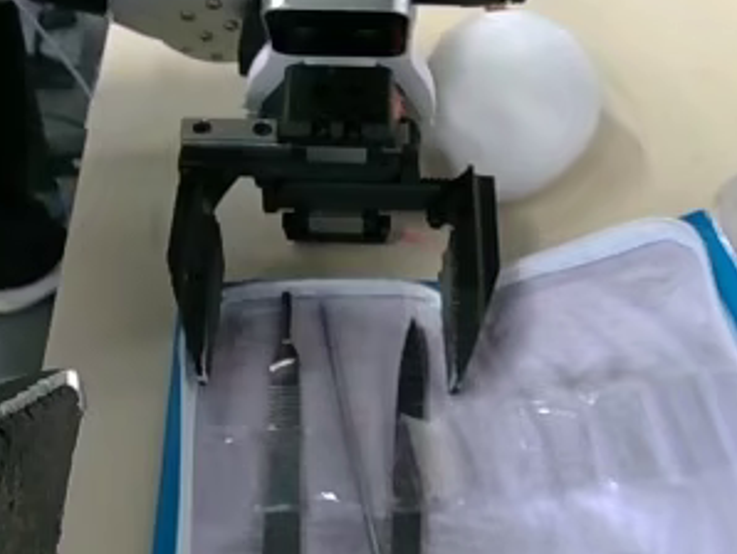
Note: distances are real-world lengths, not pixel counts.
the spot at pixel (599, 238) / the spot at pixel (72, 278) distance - 17.8 cm
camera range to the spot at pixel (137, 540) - 25.0 cm
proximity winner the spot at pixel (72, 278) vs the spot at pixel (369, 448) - The spot at pixel (369, 448)
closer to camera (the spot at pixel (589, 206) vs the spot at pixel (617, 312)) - The spot at pixel (617, 312)
